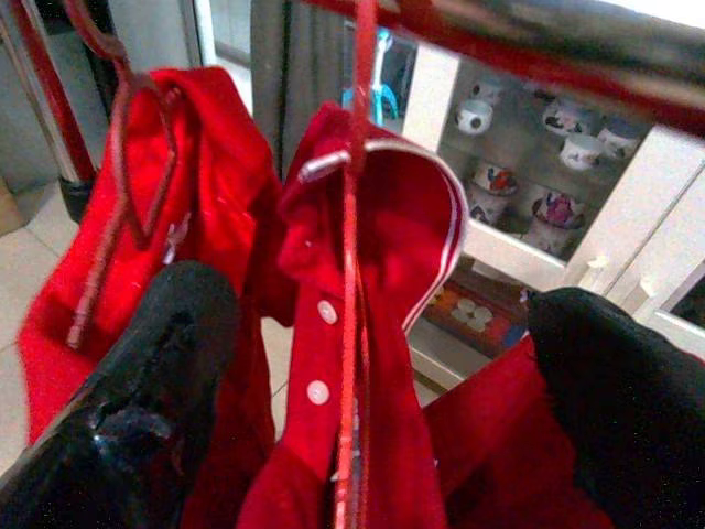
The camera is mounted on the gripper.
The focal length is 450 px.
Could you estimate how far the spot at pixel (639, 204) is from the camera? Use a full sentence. The spot at pixel (639, 204) has a depth from the camera of 50.4 cm.
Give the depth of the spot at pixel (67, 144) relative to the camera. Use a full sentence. Looking through the camera, the spot at pixel (67, 144) is about 27.0 cm away.
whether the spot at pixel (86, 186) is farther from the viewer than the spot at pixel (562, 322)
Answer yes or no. yes
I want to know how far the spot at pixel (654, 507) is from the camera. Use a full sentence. The distance from the camera to the spot at pixel (654, 507) comes out to 6.5 cm.
